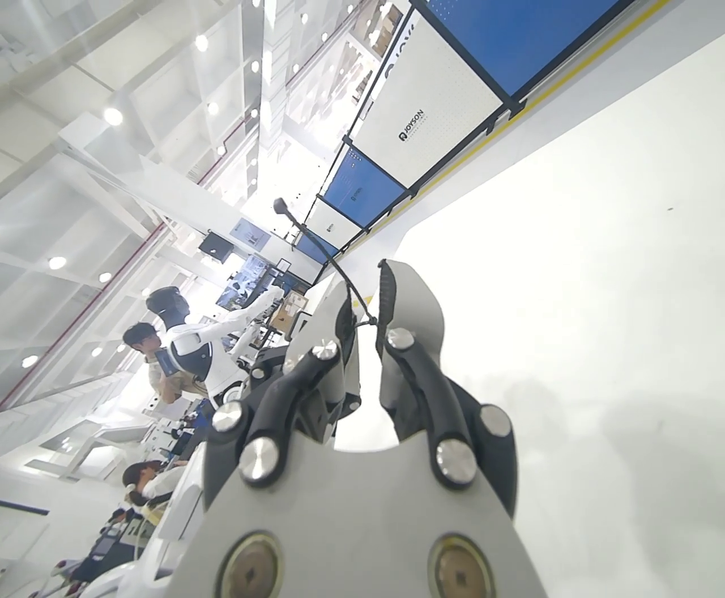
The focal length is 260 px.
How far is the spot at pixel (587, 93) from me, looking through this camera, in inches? 56.4 in.
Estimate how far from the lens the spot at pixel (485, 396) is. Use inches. 10.5 in.
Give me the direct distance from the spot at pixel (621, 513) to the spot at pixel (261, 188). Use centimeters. 593.5 cm.
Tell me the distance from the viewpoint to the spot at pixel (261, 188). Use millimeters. 5114 mm.
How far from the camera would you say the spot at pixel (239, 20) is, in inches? 132.5 in.
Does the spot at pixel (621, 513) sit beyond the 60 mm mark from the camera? Yes.
